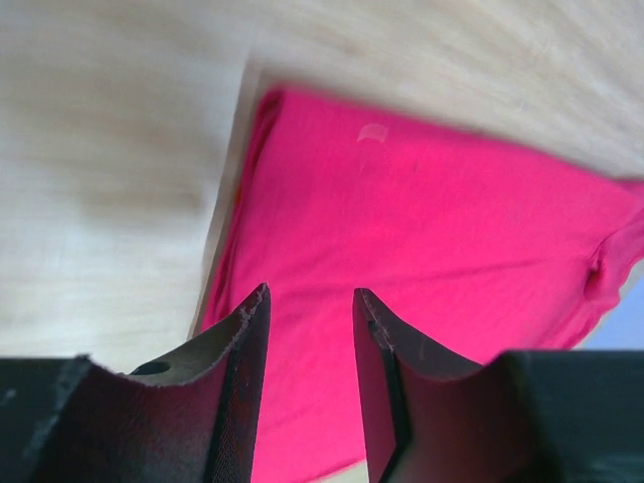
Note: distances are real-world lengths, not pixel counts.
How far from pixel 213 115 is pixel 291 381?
0.587 feet

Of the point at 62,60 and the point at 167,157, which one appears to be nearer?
the point at 62,60

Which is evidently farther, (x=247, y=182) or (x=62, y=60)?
(x=247, y=182)

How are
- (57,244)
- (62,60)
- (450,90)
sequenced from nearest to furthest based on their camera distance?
(62,60) → (57,244) → (450,90)

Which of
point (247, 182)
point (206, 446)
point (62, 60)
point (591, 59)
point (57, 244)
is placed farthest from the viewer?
point (591, 59)

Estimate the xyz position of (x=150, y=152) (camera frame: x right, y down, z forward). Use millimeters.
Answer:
(-59, -31, 135)

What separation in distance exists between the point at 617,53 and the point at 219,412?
0.32m

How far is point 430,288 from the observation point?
0.28 m

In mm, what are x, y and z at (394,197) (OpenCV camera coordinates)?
(38, -25, 211)

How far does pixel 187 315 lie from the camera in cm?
18.2

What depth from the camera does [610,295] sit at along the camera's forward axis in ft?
1.74

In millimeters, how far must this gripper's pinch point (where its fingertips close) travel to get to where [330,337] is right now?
111

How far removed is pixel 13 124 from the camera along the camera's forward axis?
0.364 ft

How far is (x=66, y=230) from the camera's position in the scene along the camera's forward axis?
0.13 m

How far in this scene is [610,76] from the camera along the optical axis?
0.859 ft

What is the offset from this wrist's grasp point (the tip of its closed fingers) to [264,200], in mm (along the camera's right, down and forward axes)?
(-22, -37, 20)

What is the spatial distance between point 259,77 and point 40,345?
0.433 feet

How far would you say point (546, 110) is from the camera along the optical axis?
0.24 meters

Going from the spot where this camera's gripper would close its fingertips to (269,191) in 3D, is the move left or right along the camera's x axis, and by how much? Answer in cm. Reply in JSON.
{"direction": "left", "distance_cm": 1.9}

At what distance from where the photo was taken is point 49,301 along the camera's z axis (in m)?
0.14

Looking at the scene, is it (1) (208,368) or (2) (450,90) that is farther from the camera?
(2) (450,90)

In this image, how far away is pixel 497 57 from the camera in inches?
7.76

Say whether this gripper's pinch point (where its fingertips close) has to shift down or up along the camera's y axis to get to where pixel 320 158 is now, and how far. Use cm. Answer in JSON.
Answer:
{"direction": "up", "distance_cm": 5.5}

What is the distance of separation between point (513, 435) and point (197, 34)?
133 mm

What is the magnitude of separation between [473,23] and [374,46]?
0.06 meters

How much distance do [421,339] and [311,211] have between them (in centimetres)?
10.5

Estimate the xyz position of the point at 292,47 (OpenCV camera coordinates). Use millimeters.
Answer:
(-11, -70, 141)
